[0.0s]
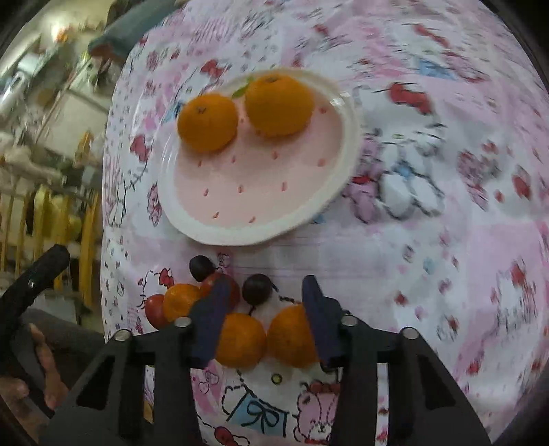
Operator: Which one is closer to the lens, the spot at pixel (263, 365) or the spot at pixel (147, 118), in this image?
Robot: spot at pixel (263, 365)
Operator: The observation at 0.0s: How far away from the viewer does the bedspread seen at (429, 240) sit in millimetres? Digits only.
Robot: 110
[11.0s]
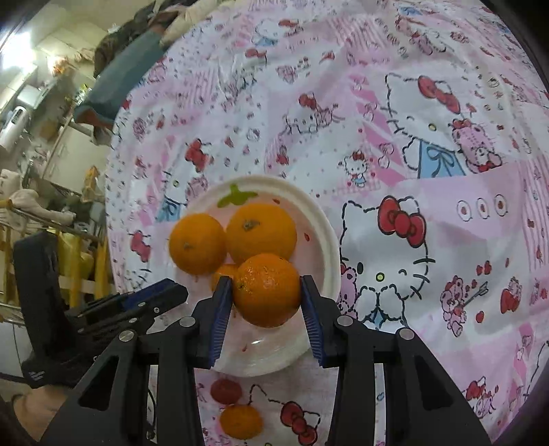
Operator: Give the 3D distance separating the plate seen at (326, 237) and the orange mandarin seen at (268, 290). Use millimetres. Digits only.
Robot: 83
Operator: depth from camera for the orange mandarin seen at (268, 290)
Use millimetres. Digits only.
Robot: 104
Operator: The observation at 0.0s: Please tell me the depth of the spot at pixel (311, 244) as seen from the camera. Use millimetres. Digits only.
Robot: 149
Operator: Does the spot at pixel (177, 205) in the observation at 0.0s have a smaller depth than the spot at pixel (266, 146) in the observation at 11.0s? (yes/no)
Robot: yes
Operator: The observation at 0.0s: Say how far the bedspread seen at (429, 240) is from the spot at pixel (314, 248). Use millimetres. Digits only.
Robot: 83
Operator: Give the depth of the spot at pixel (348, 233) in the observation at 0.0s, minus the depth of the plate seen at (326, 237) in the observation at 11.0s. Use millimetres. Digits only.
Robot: -28
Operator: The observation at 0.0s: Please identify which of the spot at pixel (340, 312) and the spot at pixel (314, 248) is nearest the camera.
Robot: spot at pixel (340, 312)
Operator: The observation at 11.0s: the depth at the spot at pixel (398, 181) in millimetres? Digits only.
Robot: 151
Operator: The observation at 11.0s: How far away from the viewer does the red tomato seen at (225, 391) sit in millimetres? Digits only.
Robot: 166
